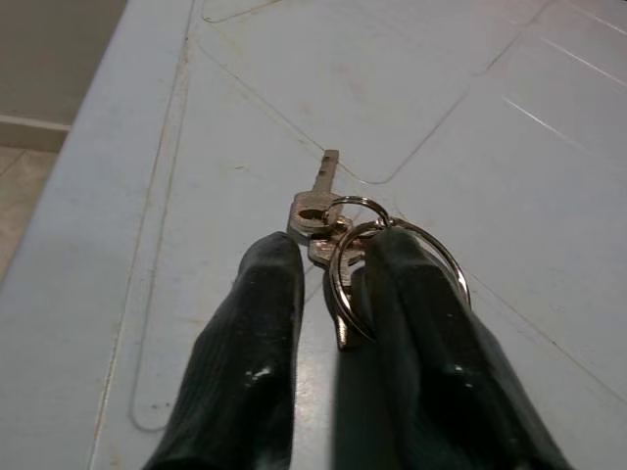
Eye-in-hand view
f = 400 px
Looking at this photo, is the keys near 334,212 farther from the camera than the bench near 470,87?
no
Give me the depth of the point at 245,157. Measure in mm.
131mm
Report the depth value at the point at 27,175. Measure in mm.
909mm
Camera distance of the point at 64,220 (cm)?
10.5cm
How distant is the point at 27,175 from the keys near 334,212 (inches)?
40.8in
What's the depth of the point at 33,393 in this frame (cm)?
8.1cm
